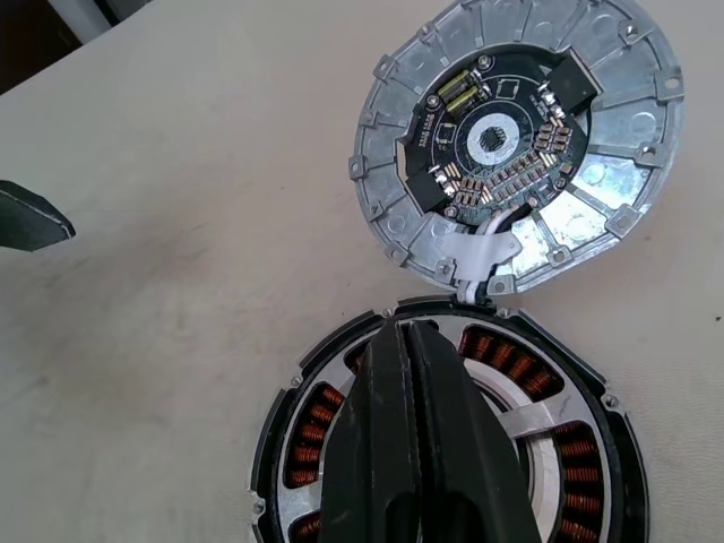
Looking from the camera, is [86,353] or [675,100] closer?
[675,100]

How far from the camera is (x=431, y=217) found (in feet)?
0.43

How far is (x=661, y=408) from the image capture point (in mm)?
120

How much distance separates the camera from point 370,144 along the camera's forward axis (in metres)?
0.14

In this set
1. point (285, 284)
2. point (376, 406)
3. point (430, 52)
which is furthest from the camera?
point (285, 284)

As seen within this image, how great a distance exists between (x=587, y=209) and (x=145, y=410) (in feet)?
0.55

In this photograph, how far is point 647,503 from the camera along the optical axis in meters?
0.10

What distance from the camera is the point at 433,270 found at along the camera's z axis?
129mm

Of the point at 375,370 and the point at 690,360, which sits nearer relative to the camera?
the point at 375,370

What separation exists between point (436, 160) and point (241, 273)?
0.11m

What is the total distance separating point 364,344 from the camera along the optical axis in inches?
4.85

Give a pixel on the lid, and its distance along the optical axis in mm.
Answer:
(524, 137), 122 mm

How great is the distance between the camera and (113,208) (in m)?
0.28

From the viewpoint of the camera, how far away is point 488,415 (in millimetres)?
70

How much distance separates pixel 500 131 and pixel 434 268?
0.04 meters

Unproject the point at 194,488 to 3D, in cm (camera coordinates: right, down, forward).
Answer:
(-5.4, 7.2, 14.5)

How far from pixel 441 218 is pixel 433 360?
60 millimetres

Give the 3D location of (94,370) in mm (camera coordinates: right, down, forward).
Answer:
(-116, 45, 195)
